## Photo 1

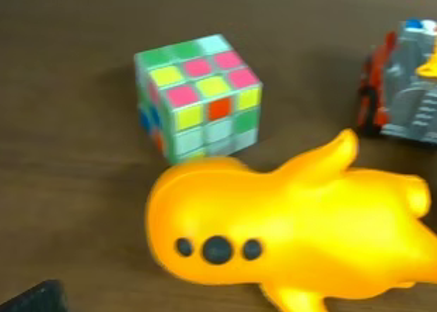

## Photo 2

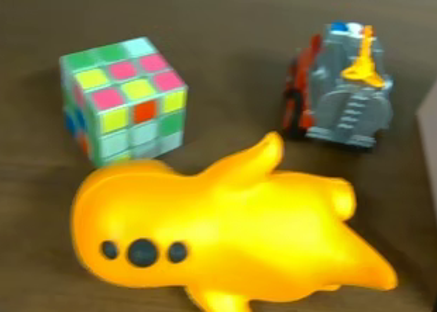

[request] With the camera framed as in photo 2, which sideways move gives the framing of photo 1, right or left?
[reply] left
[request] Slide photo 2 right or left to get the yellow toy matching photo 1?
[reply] right
